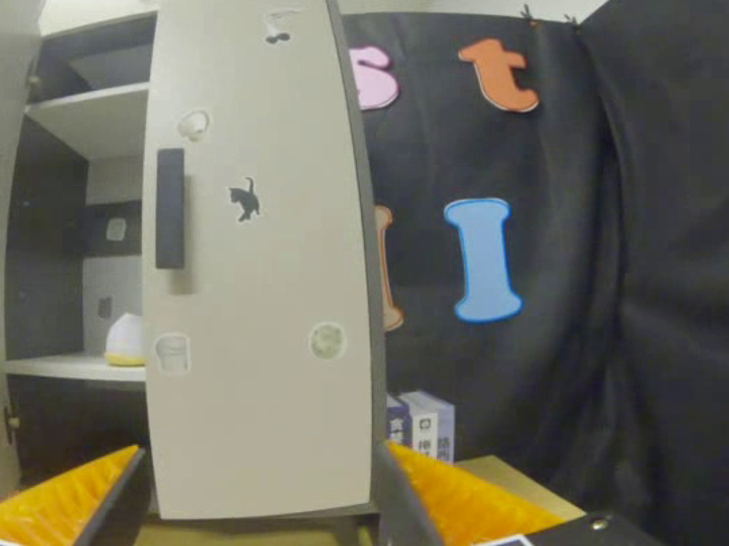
Operator: Report the point-to-point distance between the black handle at (168, 208) and point (547, 20).
Robot: 1318 mm
Operator: camera to point (419, 293) longer than camera to the black handle at (168, 208)?
Robot: Yes
Operator: Point (183, 203) or point (547, 20), farther from camera?
Robot: Point (547, 20)
